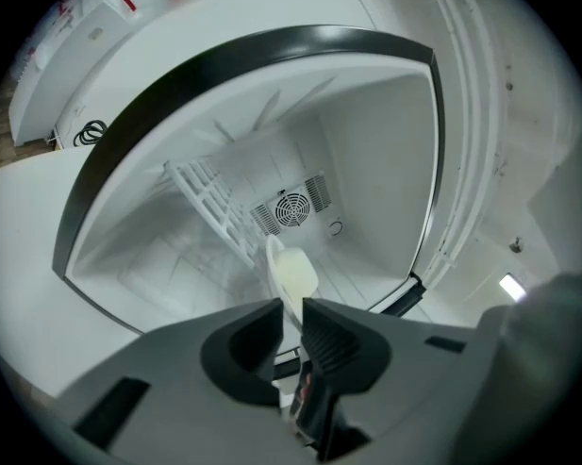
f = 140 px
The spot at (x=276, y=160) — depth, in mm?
254 mm.
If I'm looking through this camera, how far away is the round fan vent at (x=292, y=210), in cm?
31.2 cm.
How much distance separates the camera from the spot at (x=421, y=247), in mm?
196 mm.
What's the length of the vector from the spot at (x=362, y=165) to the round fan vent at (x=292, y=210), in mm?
168 mm.
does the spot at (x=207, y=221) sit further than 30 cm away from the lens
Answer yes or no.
No.
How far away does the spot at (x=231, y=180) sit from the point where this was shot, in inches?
9.7 in.
